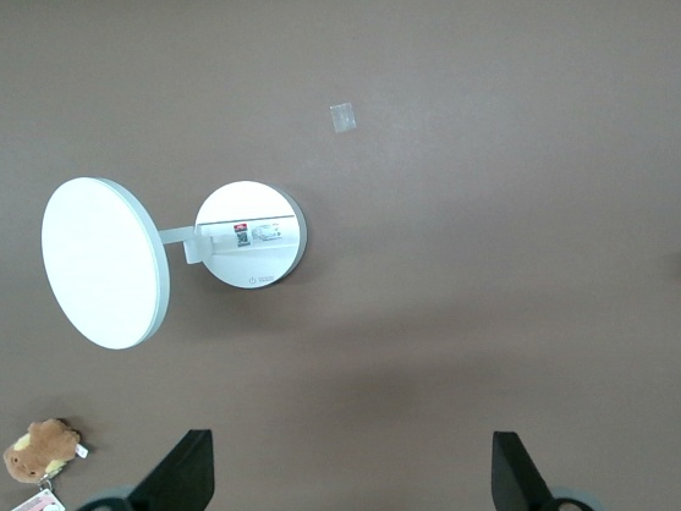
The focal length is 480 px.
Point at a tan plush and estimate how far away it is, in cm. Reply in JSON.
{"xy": [40, 448], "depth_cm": 56.0}
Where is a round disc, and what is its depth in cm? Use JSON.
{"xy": [105, 262], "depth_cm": 31.2}
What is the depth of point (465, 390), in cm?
56.1
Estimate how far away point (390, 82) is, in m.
0.526
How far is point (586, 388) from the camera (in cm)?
55.6
